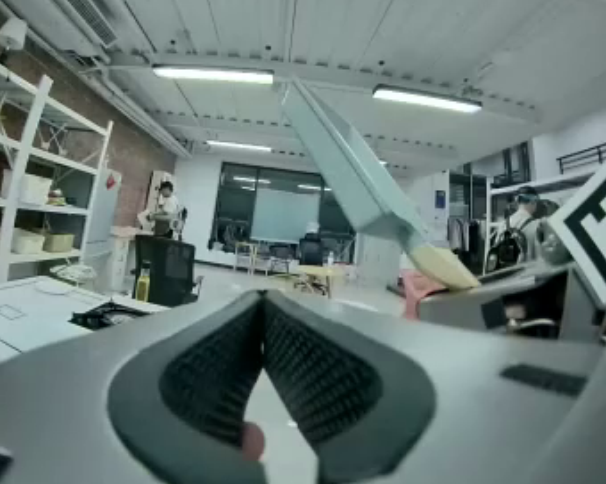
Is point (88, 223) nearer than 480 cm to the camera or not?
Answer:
yes
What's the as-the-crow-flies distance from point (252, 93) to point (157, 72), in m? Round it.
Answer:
I'd say 1.50 m.
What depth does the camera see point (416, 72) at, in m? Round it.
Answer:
That's 2.48 m.
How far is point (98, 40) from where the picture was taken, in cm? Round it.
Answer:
Depth: 155 cm.
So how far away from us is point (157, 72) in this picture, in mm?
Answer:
2003 mm or so.
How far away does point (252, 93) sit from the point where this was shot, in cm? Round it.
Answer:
Around 324 cm.
